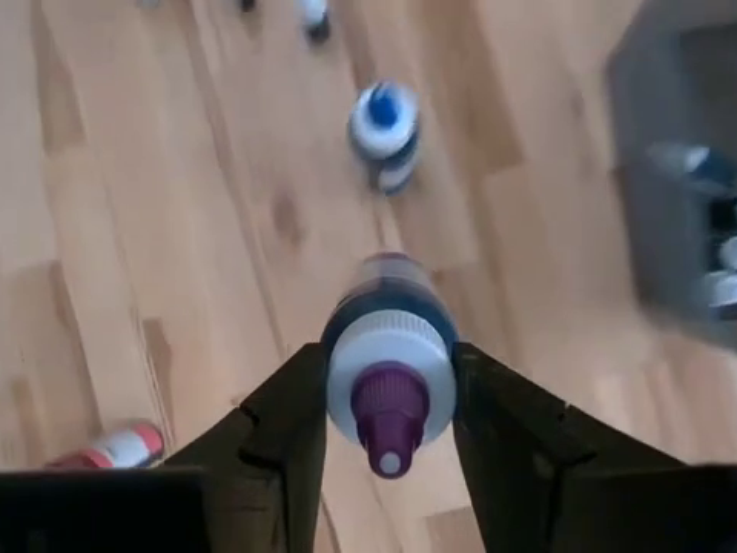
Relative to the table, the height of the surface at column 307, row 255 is 0 centimetres.
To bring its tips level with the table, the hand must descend 20 centimetres.
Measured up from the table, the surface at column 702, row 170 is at 2 centimetres.
